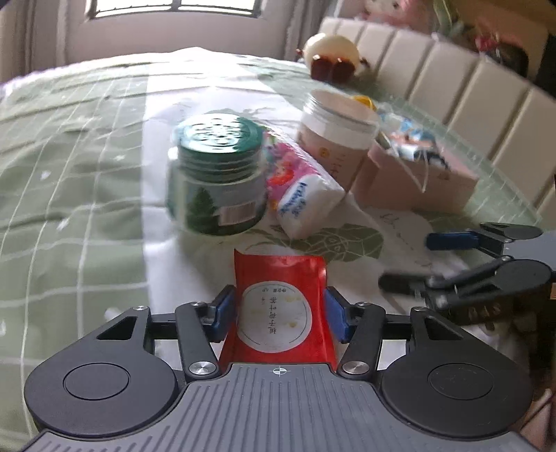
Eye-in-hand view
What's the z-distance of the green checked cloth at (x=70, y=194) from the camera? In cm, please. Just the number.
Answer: 18.5
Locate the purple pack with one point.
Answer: Not in this picture.
